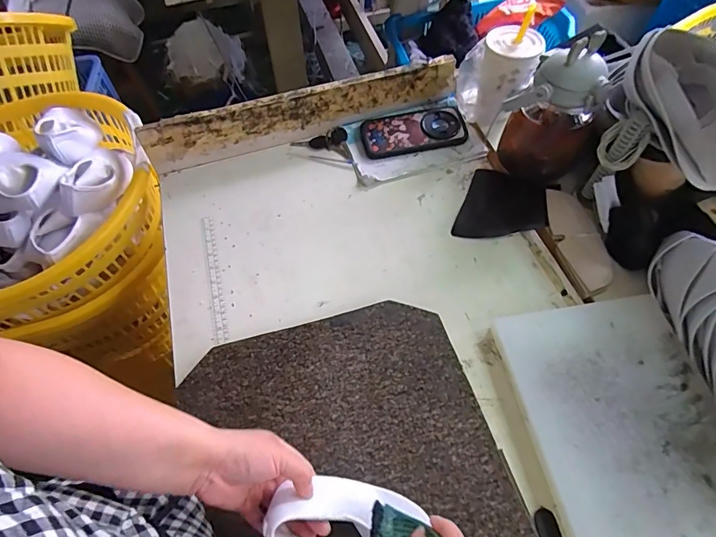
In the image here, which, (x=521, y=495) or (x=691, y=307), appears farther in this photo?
(x=691, y=307)

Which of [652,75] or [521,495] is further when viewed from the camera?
[652,75]

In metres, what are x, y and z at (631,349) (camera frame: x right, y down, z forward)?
(0.305, 0.091, 0.523)

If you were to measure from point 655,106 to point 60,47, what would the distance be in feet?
3.811

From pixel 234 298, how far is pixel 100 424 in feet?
0.948

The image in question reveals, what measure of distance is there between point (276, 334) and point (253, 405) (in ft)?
0.298

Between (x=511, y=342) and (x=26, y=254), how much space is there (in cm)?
71.8

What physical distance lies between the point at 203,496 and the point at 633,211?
0.592m

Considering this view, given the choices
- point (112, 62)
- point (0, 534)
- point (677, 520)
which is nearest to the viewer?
point (0, 534)

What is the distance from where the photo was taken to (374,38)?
210.3 cm

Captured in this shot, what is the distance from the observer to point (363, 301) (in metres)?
0.582

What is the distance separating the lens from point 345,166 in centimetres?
72.0

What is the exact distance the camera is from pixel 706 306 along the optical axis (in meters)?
0.504

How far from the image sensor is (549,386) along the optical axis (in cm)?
50.5

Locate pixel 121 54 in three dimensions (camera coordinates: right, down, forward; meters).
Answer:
(-0.878, -0.793, 1.563)

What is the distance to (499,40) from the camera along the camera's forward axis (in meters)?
0.675

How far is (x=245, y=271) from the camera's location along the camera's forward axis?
62.6 cm

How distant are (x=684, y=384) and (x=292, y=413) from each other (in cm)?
42.6

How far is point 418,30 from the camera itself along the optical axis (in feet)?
4.738

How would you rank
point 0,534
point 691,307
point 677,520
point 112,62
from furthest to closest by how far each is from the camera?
1. point 112,62
2. point 691,307
3. point 677,520
4. point 0,534

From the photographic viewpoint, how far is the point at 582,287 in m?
0.592

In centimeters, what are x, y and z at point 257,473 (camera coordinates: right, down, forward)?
(-9.0, 18.1, 38.2)

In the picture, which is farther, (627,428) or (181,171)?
(181,171)
